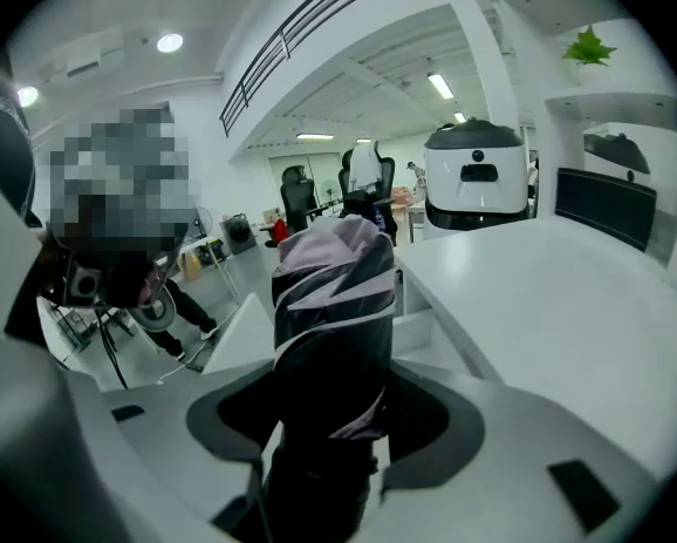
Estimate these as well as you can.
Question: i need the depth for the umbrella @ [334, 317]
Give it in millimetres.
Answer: 83 millimetres

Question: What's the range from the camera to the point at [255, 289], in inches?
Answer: 83.6 inches

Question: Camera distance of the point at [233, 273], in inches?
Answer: 108.5 inches

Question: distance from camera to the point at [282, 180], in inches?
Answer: 59.1 inches

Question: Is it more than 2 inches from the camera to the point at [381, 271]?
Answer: yes

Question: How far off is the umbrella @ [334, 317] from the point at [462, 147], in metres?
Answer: 0.931 metres

